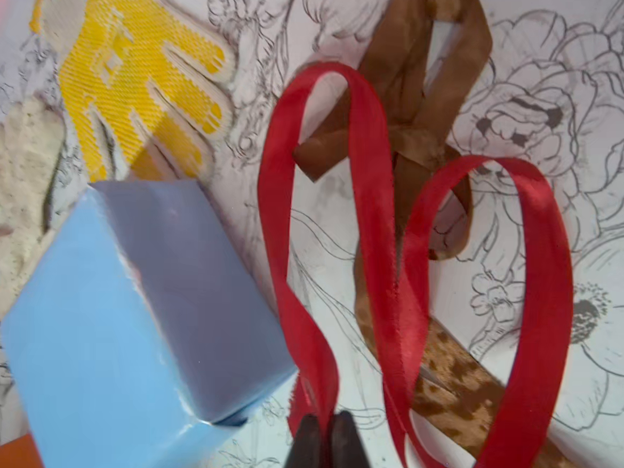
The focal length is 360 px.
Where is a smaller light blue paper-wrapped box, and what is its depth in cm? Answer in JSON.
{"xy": [140, 331], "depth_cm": 16.6}
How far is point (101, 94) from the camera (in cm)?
29.2
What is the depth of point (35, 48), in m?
0.34
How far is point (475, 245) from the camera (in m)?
0.18
